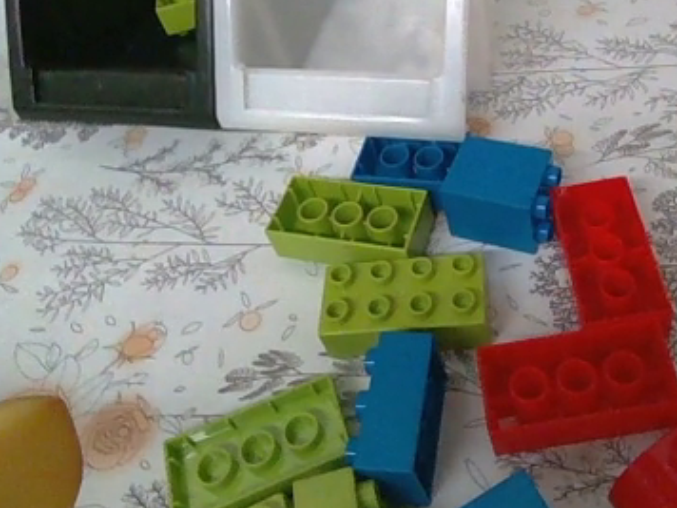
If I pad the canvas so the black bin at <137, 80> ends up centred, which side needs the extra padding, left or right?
Left
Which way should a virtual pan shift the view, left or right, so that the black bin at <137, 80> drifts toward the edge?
Right
